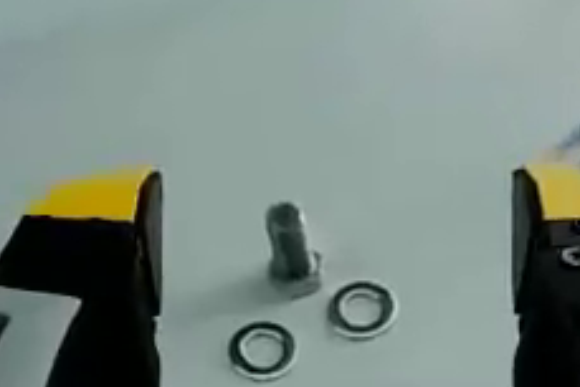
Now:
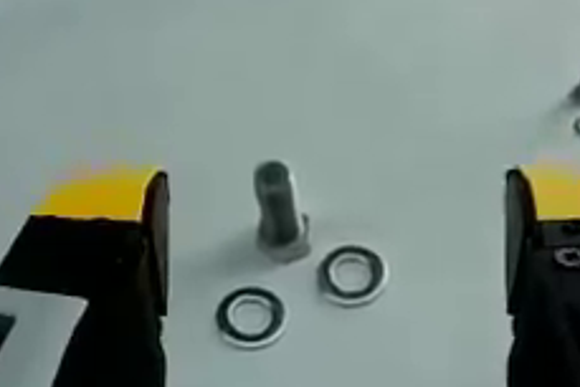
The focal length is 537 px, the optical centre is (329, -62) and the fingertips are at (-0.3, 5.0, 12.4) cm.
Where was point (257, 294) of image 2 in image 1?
[269, 328]
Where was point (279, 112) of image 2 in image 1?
[289, 151]
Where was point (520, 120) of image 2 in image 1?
[526, 153]
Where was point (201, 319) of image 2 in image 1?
[212, 351]
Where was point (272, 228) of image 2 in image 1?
[283, 266]
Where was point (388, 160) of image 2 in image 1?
[397, 198]
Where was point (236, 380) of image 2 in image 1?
out of view
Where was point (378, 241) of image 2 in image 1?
[388, 277]
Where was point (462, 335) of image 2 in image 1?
[469, 364]
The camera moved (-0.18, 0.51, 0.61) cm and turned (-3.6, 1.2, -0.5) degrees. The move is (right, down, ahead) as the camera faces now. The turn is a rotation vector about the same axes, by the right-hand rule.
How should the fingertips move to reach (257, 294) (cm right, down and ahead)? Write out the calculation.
In image 1: (269, 328)
Lens distortion: too large to triangulate
Estimated depth: about 23.6 cm
Right of the camera: about -3.8 cm
Down from the camera: about 18.8 cm
From the fingertips = (right, down, depth) - fingertips = (-3.8, 18.8, 23.6) - (-0.3, 5.0, 12.4) = (-3.5, 13.8, 11.2) cm
Would the fingertips close on that exact spot? no
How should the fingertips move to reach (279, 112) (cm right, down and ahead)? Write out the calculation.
In image 1: (289, 151)
Lens distortion: too large to triangulate
Estimated depth: about 35.2 cm
Right of the camera: about -3.4 cm
Down from the camera: about 11.9 cm
From the fingertips = (right, down, depth) - fingertips = (-3.4, 11.9, 35.2) - (-0.3, 5.0, 12.4) = (-3.1, 6.9, 22.8) cm
Would the fingertips close on that exact spot? no
